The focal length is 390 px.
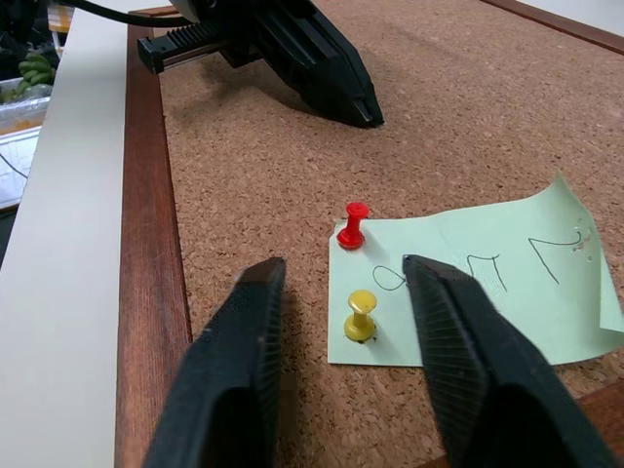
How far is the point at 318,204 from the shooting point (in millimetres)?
134

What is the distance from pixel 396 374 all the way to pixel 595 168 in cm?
11.9

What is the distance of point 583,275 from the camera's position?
10.1cm

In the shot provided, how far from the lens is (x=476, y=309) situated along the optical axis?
0.069 meters

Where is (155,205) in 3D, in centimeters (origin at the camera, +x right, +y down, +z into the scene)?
(-5.4, -1.1, 13.7)

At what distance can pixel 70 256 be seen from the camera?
129 mm

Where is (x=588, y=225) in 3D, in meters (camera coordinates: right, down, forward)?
(0.082, -0.003, 0.110)

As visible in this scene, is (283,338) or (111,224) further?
(111,224)

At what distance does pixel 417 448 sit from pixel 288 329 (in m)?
0.040

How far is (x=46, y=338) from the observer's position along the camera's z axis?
10.7cm

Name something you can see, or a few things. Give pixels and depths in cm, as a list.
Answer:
- yellow pushpin (360, 316): 9.2 cm
- red pushpin (351, 227): 11.5 cm

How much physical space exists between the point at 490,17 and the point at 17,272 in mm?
326

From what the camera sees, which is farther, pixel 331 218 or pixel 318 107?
pixel 318 107

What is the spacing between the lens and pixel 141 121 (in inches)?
7.21

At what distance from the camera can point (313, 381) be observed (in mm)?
89

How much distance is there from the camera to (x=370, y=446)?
0.258ft

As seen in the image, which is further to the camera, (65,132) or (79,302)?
(65,132)

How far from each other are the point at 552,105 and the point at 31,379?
226 mm
